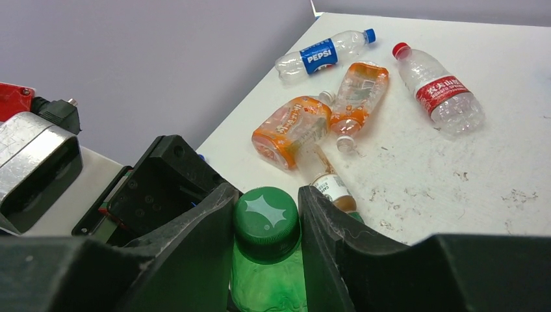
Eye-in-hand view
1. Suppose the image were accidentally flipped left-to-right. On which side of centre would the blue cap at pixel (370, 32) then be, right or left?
Left
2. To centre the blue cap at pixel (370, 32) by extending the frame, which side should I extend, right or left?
Right
